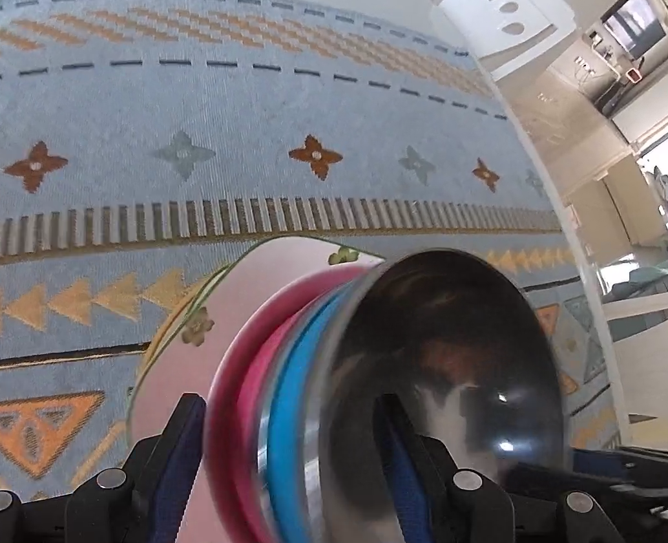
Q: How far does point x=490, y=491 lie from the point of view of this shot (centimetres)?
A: About 7.1 cm
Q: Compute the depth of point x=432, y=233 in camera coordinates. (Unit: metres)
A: About 0.308 m
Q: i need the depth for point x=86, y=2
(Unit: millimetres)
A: About 260 mm
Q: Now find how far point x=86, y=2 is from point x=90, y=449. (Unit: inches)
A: About 15.1 in
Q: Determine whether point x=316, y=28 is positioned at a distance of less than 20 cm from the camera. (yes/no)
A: No
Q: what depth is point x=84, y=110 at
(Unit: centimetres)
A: About 22.0 cm
